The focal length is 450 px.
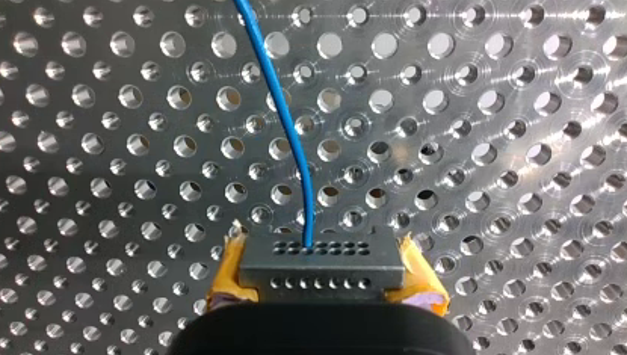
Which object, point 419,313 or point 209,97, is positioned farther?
point 209,97

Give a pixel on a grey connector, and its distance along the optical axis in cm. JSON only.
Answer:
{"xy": [322, 262], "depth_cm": 11.8}

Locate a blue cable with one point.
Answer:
(284, 109)

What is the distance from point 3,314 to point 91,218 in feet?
0.274

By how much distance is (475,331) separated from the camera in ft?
0.676

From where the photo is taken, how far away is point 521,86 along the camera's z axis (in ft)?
0.551

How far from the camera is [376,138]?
180 millimetres

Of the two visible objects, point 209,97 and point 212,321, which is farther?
point 209,97

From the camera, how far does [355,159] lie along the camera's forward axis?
184 mm

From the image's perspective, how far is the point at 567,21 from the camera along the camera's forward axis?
15.9 cm

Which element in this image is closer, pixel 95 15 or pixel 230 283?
pixel 230 283

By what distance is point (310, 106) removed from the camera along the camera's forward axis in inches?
7.03

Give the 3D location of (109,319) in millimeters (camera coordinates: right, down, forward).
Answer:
(-103, 72, 230)

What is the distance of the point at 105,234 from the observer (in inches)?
8.26

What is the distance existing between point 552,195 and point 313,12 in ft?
0.383

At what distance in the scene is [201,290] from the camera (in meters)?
0.215

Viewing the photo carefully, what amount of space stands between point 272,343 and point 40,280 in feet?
0.642

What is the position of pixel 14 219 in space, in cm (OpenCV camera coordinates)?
(-13.9, 2.0, 21.2)

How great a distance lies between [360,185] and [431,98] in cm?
4.4
